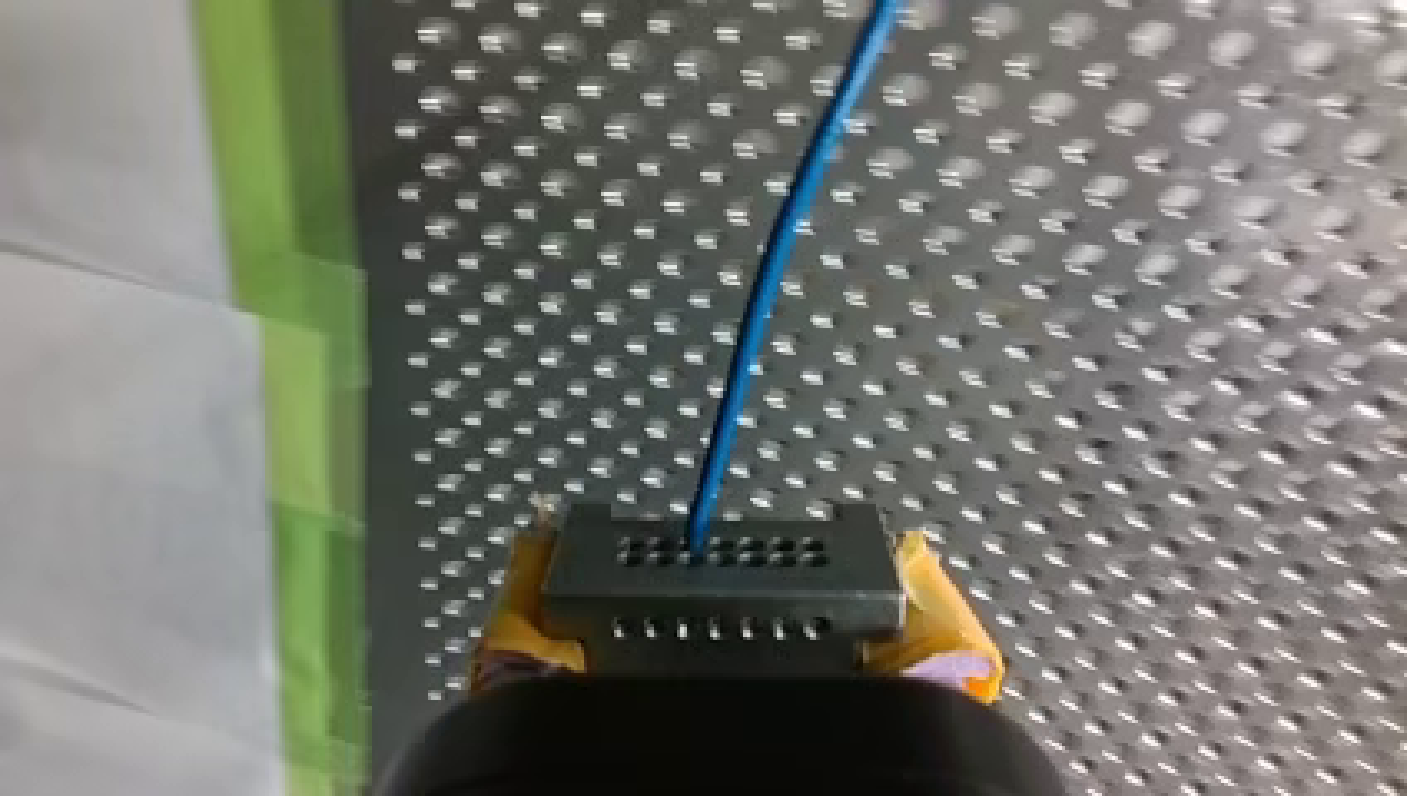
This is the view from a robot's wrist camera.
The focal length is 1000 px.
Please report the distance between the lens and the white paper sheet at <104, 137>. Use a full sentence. From where the picture was taken, the white paper sheet at <104, 137> is about 344 mm away.
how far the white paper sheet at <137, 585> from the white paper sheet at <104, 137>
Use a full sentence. The segment joining the white paper sheet at <137, 585> and the white paper sheet at <104, 137> has a length of 210 mm.
